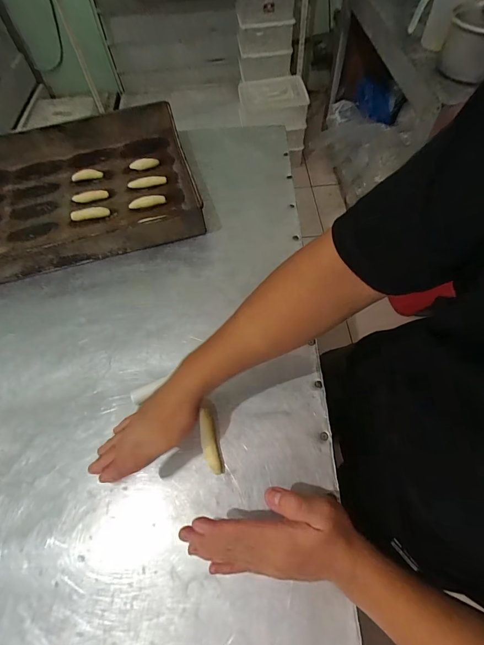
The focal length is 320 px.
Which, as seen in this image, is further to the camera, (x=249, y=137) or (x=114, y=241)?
(x=249, y=137)

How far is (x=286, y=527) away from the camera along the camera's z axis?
0.935 ft

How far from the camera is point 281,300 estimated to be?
30.6cm

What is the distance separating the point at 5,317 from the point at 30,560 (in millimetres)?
326

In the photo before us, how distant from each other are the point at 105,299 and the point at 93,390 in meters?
0.145

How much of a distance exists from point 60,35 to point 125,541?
2264 mm

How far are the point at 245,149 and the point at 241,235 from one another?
0.792 ft

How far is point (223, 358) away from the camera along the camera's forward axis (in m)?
0.323

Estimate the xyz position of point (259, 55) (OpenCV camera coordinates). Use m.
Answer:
(0.087, -1.343, 1.606)

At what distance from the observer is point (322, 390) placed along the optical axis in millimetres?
423

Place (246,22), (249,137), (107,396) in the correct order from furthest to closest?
(246,22) > (249,137) > (107,396)

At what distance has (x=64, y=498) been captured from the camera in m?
0.369

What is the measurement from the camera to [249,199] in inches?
23.73

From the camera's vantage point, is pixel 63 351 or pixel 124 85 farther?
pixel 124 85

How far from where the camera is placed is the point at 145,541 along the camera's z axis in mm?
348

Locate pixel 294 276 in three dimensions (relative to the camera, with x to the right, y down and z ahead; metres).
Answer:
(0.049, -0.043, 0.300)

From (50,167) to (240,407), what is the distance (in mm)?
643

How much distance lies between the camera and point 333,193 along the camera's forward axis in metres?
1.792

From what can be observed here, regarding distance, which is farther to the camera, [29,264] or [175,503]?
[29,264]

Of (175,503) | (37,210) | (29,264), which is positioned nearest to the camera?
(175,503)

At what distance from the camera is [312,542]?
27.7 centimetres

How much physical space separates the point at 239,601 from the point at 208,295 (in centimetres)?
37.0

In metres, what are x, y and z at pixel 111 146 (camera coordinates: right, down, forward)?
(-0.285, -0.383, 0.695)
